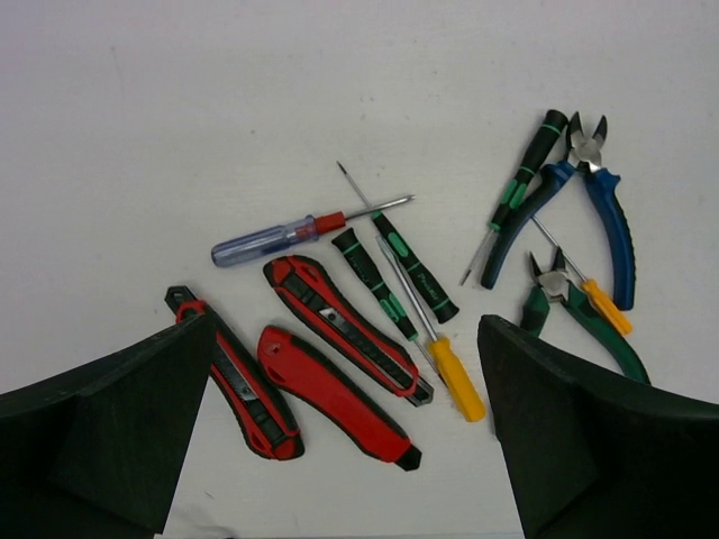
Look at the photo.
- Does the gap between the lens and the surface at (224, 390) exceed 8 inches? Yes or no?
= Yes
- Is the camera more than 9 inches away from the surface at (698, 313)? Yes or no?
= Yes
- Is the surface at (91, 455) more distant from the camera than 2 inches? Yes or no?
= Yes
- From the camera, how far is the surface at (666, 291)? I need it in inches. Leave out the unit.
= 13.4
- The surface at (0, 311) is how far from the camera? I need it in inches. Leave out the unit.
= 13.3
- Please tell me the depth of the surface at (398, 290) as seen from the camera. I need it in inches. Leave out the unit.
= 13.3
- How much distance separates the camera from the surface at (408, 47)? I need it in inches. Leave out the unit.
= 13.0
